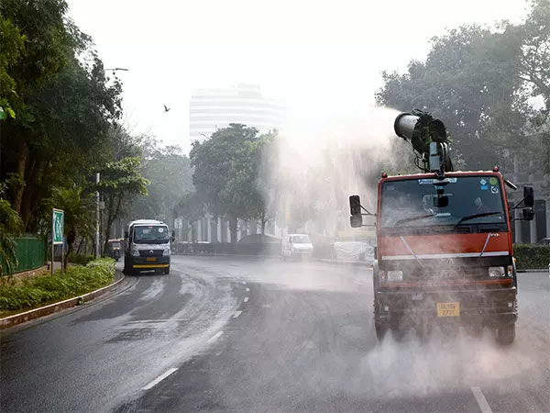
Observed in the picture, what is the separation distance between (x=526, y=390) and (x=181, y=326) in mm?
8553

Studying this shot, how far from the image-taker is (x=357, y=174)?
4481cm

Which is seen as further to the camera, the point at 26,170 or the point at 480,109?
the point at 480,109

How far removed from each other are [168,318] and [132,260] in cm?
2157

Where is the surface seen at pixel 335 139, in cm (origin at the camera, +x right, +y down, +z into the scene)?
(386, -421, 4619)

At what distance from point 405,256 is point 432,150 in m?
1.93

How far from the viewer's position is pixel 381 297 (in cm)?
1110

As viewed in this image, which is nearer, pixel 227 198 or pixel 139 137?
pixel 139 137

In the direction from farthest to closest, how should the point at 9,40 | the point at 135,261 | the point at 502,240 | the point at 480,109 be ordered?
1. the point at 480,109
2. the point at 135,261
3. the point at 9,40
4. the point at 502,240

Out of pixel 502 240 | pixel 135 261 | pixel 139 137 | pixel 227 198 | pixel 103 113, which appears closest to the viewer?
pixel 502 240

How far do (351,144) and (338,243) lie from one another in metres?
7.37

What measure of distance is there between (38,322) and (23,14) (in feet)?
23.8

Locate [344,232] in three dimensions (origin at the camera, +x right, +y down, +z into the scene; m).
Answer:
(5.26, 1.99, 55.44)

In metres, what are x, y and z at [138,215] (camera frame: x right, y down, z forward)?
(-14.32, 0.92, 76.69)

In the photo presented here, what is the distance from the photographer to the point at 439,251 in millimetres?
11023

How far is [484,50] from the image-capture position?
41.8m

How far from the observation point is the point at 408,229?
36.9ft

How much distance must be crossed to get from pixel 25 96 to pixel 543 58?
27267mm

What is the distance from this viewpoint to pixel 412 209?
37.6 feet

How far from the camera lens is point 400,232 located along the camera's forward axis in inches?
443

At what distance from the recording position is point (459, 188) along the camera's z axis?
11.4 m

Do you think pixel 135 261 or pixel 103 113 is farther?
pixel 135 261

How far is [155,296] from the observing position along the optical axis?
76.9 feet
